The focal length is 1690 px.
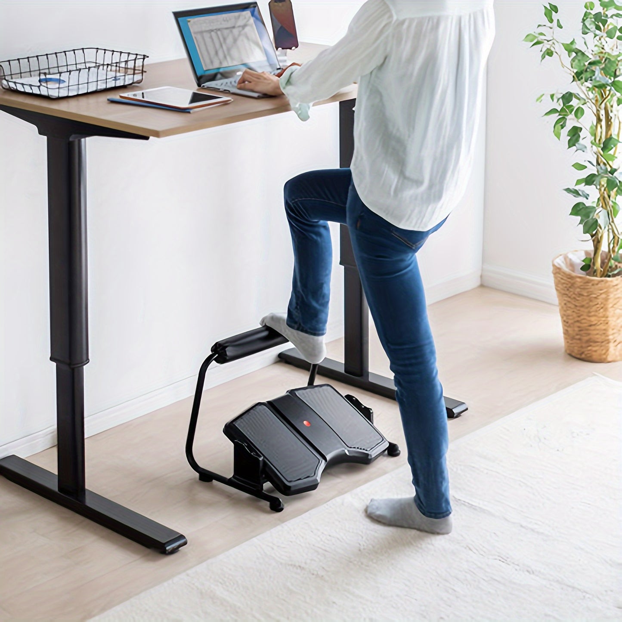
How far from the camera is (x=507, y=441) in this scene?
15.4 feet

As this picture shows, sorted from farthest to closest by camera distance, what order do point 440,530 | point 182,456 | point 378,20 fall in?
point 182,456 > point 440,530 > point 378,20

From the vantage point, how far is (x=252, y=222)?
209 inches

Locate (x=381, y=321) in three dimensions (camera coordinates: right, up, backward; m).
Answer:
(0.15, -0.02, -3.68)

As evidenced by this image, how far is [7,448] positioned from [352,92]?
135 cm

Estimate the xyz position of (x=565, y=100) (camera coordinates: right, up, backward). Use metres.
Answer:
(0.80, 0.66, -5.33)

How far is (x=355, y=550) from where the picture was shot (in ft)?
12.6

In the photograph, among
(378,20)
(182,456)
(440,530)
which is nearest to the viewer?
(378,20)

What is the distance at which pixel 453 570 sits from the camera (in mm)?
3691

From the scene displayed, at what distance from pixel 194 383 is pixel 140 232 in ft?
2.23

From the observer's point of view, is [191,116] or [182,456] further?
[182,456]

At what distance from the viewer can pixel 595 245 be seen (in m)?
5.61

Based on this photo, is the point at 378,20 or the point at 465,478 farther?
the point at 465,478

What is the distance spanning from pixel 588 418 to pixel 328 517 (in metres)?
1.18

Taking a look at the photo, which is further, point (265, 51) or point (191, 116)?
point (265, 51)

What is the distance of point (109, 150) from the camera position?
178 inches

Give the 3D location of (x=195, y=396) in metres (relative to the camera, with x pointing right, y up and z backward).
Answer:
(-0.30, -0.22, -4.32)

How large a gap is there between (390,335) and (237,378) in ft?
6.11

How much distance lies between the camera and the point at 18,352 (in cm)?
445

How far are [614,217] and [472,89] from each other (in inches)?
88.2

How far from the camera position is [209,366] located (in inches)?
204

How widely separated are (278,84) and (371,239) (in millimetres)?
506

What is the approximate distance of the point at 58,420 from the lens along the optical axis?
411 centimetres
